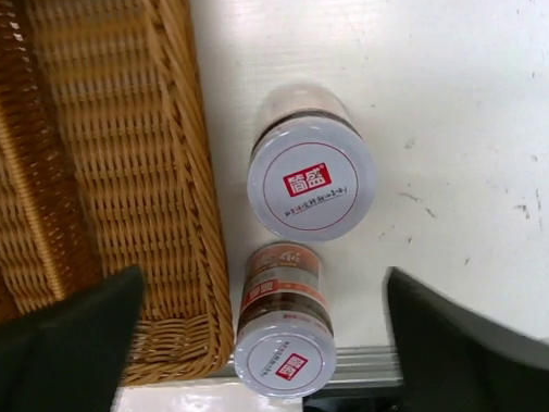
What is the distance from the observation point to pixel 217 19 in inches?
10.09

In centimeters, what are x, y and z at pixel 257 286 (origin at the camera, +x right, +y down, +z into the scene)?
(-1.1, 5.2, 27.5)

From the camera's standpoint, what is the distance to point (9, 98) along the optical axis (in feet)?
0.76

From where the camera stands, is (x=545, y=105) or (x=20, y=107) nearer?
(x=20, y=107)

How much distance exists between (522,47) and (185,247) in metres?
0.26

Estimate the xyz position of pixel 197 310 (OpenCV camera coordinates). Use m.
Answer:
(-0.061, 0.083, 0.334)

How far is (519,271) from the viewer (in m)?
0.33

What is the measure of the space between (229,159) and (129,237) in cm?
9.4

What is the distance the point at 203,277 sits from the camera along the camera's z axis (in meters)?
0.26

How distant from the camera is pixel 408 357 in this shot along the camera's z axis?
116 millimetres

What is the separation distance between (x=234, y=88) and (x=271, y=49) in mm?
33

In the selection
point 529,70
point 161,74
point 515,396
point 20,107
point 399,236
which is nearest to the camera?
point 515,396

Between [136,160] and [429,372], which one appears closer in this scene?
[429,372]

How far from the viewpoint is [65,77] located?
0.869 ft

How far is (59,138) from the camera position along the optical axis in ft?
0.91

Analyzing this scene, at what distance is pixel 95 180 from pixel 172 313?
11.9 cm

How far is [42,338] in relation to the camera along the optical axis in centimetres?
8.7

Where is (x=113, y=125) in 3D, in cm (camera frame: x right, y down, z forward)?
(-10.3, -5.1, 27.7)

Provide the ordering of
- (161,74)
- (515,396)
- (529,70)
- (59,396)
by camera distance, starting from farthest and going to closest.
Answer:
(529,70) → (161,74) → (59,396) → (515,396)

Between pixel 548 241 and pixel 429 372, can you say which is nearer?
pixel 429 372

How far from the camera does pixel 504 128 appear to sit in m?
0.28

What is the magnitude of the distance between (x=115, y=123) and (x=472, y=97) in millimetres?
229

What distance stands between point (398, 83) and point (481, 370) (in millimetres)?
229
